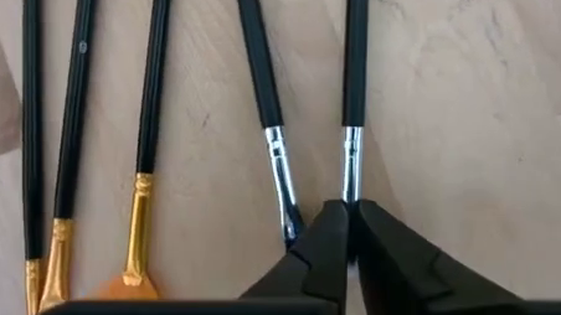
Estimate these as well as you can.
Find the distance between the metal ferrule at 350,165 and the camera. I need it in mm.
Around 101 millimeters
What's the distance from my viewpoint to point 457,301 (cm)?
Around 5.5 centimeters
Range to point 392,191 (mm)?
Around 100 millimeters
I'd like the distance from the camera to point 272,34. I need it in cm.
Around 10.2 centimeters
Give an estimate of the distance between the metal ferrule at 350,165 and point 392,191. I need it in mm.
Around 13 millimeters
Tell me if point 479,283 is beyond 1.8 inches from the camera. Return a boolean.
True
